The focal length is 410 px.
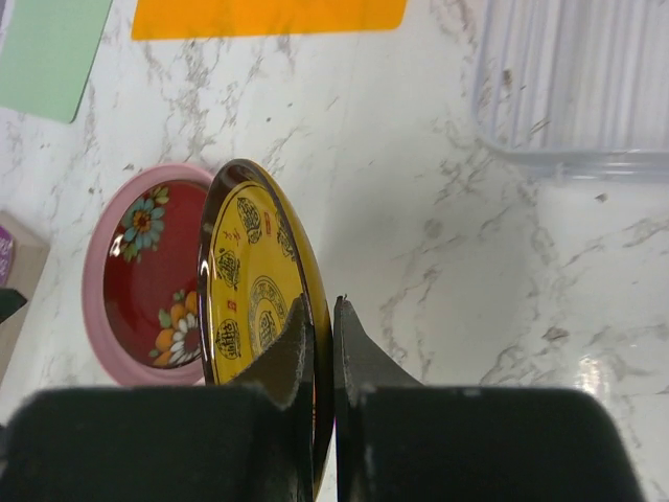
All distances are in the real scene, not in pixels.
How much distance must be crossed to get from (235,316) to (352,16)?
250 mm

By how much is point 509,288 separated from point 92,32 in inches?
20.93

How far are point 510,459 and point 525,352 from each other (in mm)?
233

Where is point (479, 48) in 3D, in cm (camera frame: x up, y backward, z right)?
(13.6, -27.0, 9.8)

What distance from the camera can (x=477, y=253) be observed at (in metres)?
0.26

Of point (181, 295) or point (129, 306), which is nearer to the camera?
point (181, 295)

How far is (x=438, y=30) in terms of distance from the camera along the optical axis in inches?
11.21

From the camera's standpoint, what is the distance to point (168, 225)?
0.36m

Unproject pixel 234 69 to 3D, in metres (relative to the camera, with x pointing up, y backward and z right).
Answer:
(0.165, -0.367, -0.088)

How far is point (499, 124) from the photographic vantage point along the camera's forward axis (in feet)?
0.85

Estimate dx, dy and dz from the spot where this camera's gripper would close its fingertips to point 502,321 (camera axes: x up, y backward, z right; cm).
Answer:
(-2.1, -9.6, 10.4)

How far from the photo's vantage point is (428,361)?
26.1 cm

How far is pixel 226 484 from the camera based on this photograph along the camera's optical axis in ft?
0.10

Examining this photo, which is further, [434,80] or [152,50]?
[152,50]

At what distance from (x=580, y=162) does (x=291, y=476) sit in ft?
0.81

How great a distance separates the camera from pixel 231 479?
3.0 cm

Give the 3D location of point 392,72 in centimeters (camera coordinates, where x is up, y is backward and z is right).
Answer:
(13.1, -29.7, 4.4)

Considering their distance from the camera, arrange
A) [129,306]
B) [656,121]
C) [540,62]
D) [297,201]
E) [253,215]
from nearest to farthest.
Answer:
[253,215]
[656,121]
[540,62]
[297,201]
[129,306]

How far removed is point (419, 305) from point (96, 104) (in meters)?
0.42

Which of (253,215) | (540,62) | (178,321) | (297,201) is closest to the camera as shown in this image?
(253,215)

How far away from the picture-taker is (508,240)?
24.9 centimetres

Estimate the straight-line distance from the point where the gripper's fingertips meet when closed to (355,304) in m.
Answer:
0.14

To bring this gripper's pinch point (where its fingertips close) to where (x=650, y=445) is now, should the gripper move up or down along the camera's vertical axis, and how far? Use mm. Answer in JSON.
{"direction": "down", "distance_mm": 78}

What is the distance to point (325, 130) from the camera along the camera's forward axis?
1.038 feet

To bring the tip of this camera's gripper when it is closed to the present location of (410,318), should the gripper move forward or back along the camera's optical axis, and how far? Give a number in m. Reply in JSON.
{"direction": "forward", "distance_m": 0.121}

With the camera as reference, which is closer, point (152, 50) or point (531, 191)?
point (531, 191)

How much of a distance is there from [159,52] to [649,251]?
45.0cm
